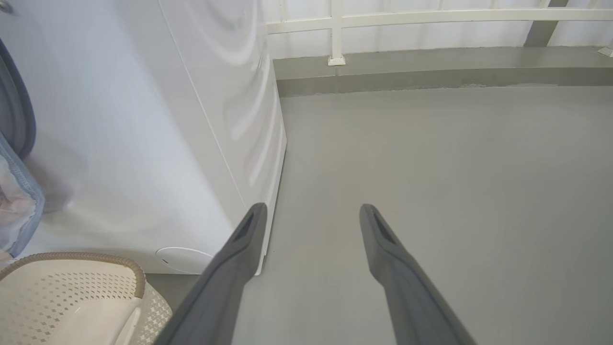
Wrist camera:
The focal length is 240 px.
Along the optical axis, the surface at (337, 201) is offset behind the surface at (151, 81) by 351 millimetres.
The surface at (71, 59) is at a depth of 152 millimetres.
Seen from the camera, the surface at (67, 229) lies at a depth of 314 millimetres.
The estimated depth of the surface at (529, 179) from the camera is 500 millimetres.
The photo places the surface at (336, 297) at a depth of 373 millimetres.
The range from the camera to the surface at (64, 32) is 140 millimetres.
